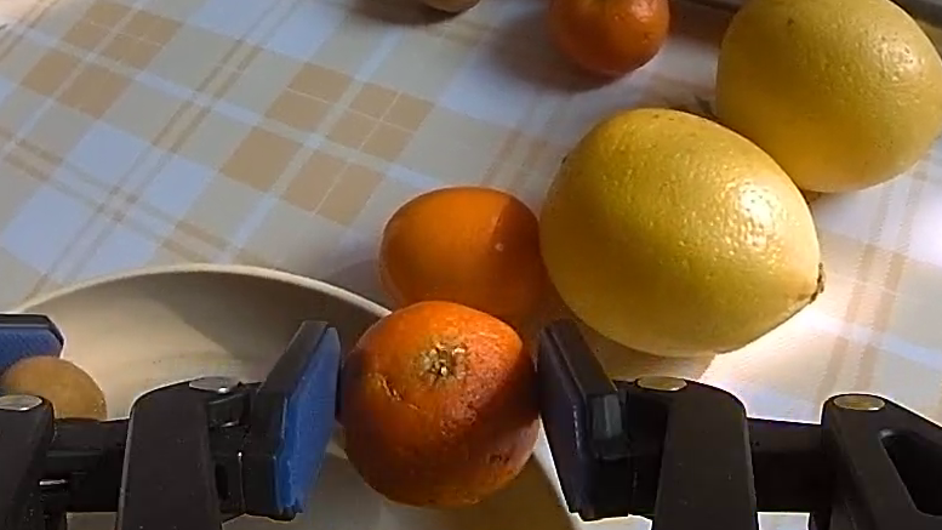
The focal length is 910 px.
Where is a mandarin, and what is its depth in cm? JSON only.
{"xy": [439, 402], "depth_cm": 12.4}
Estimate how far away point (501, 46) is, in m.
0.28
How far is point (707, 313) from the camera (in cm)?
17.7
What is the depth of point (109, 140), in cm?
28.4
